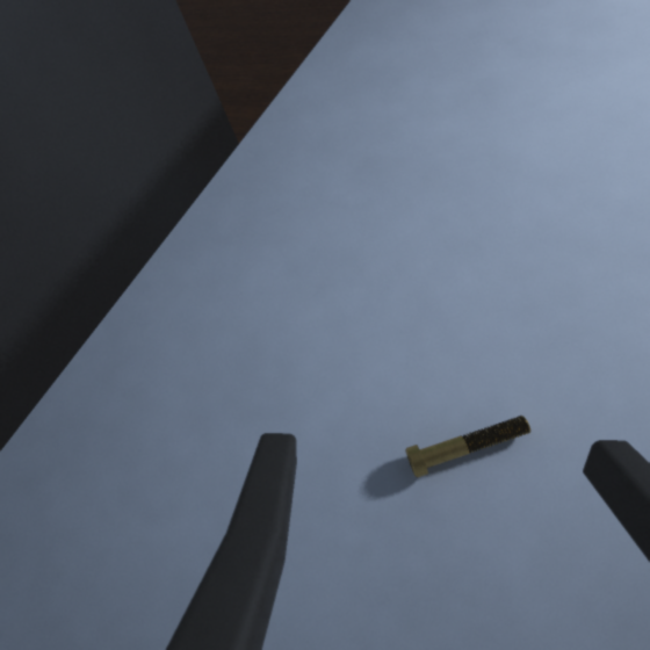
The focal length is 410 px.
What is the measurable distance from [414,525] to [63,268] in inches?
20.86

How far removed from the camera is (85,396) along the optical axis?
233 mm

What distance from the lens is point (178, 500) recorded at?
0.189 metres

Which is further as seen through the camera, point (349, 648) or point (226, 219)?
point (226, 219)

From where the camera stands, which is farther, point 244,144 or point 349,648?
point 244,144

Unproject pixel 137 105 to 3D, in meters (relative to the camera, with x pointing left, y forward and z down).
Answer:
(0.252, 0.549, -0.296)

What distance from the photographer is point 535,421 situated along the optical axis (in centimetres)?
17.3

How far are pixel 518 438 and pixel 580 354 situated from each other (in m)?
0.050

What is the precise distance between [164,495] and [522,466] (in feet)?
0.523

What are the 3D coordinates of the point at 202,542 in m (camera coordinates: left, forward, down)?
(0.053, 0.177, 0.094)

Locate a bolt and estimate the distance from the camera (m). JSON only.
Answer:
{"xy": [464, 445], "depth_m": 0.164}

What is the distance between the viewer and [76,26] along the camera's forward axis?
18.09 inches

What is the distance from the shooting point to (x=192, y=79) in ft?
2.024

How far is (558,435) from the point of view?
6.60 inches

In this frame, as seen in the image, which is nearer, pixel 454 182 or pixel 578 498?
pixel 578 498

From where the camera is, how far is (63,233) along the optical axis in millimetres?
504

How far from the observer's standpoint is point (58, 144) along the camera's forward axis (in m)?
0.474

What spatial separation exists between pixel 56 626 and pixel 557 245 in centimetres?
29.4
